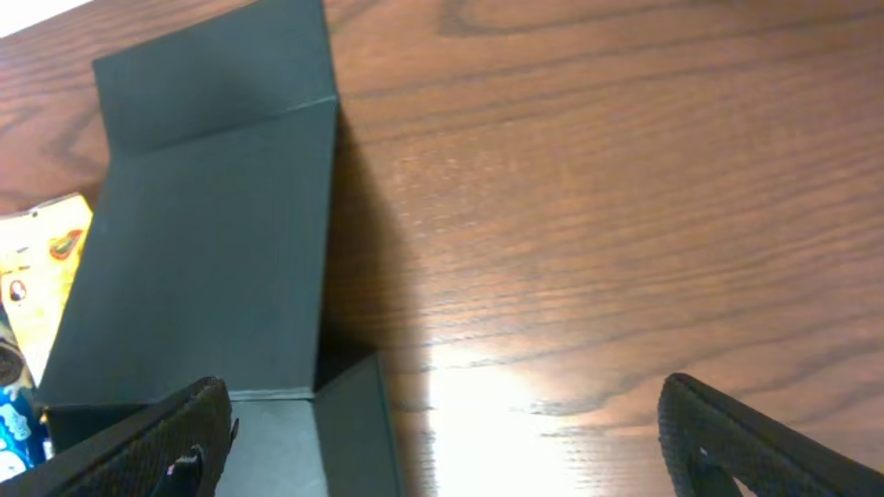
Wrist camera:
- Give the depth of the yellow foil snack packet seen at x=42, y=232 relative to the camera.
- 34.5 cm
- On which side, left or right, of the fingers is the yellow foil snack packet seen at x=42, y=232?
- left
